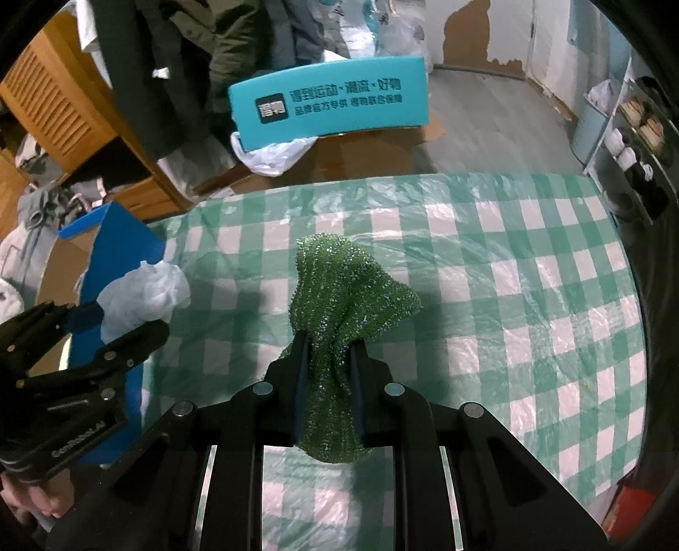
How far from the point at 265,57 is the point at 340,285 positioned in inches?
18.44

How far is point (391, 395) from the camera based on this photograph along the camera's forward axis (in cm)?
7.3

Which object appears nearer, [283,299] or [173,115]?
[283,299]

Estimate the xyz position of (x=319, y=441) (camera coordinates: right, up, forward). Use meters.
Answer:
(-0.004, -0.076, 0.101)

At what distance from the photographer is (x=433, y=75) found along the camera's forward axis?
1027 mm

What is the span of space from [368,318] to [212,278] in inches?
8.75

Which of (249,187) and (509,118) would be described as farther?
(509,118)

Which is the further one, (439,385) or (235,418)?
(439,385)

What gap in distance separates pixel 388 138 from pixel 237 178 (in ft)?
1.415

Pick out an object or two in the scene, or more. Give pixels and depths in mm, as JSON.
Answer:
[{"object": "checked worktop", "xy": [509, 263], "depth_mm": 225}, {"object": "green sparkly cloth", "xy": [348, 293], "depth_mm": 118}]

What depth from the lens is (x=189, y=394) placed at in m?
0.222

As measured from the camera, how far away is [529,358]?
0.187 m

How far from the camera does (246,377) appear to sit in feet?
0.758

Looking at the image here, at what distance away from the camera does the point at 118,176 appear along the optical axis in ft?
2.567

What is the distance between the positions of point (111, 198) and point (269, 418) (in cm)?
113.7

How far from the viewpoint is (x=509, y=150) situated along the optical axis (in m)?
0.733

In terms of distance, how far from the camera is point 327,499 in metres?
0.166

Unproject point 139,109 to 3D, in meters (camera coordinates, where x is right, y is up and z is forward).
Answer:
(-0.415, 0.362, 0.376)
